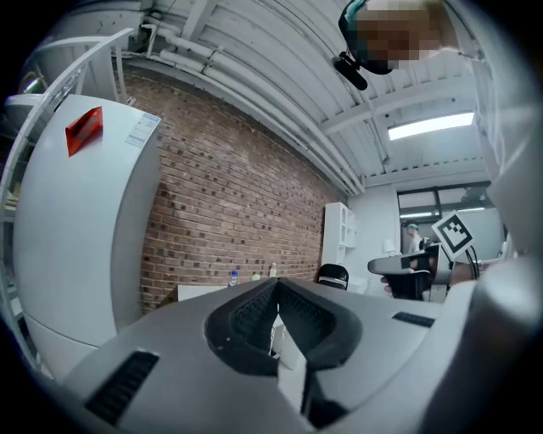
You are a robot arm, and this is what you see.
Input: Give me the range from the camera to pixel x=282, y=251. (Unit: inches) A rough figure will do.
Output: About 56 in.
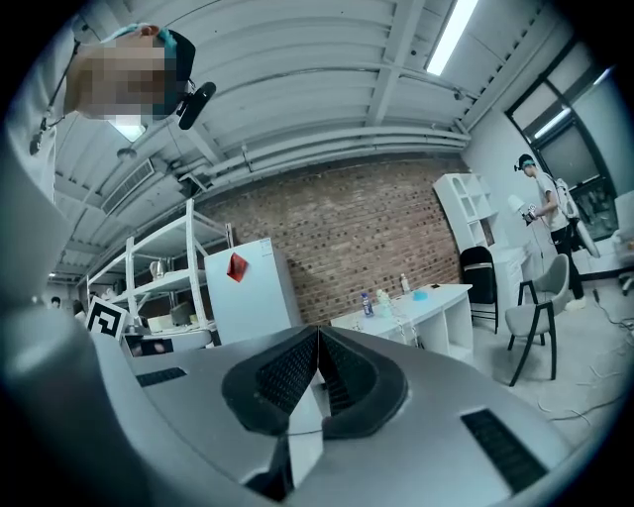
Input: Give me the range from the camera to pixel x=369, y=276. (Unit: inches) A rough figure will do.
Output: About 59 in.
